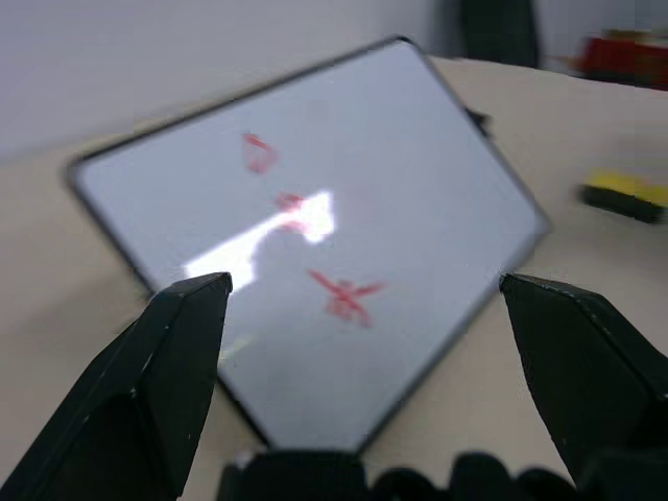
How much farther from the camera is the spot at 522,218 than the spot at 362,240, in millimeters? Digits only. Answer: 74
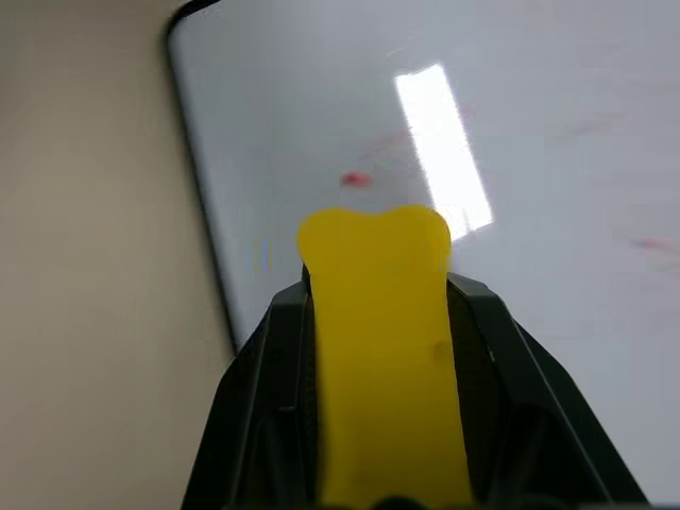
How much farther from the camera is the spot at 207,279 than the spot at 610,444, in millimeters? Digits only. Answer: 82
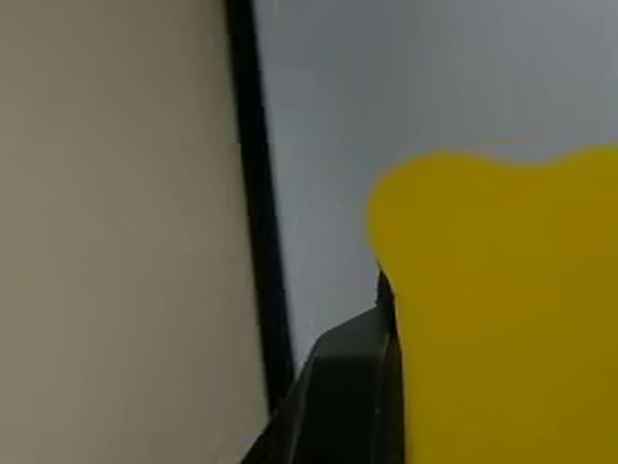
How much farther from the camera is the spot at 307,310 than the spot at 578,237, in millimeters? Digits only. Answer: 44
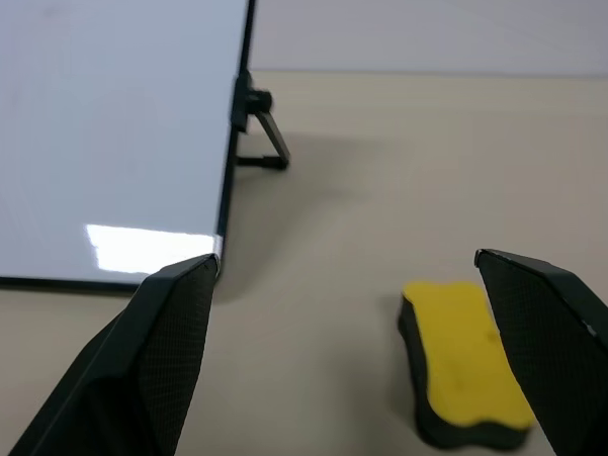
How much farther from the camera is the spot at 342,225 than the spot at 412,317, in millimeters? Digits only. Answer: 80
